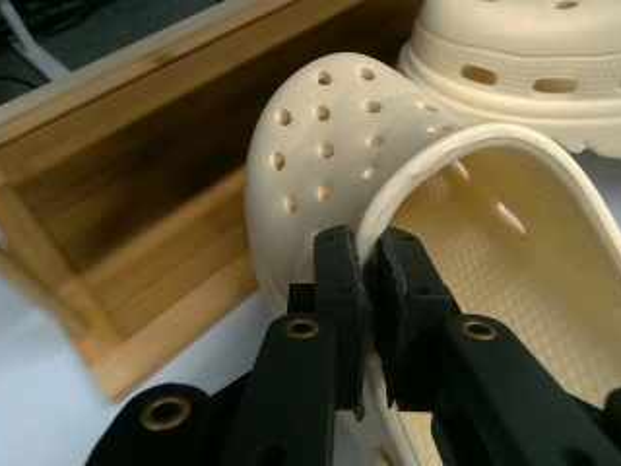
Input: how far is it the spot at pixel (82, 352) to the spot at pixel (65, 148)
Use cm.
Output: 15.6 centimetres.
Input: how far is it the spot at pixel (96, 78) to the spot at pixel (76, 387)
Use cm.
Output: 24.0 centimetres.
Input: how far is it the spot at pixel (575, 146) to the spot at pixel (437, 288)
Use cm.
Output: 18.8 centimetres.
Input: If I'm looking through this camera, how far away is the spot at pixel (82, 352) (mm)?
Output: 210 millimetres.
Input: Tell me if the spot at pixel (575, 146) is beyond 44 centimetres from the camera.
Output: No.
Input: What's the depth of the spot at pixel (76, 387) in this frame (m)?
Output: 0.208 metres.
